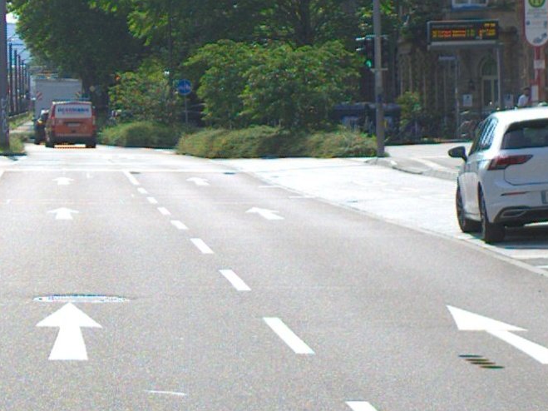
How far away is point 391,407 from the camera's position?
1557 centimetres

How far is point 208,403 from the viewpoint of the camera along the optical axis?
15730 millimetres

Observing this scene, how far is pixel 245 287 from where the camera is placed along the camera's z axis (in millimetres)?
25314

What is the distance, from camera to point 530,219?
105 feet

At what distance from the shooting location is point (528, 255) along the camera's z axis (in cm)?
3050

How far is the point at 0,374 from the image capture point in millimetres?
17078

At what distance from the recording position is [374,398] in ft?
52.2
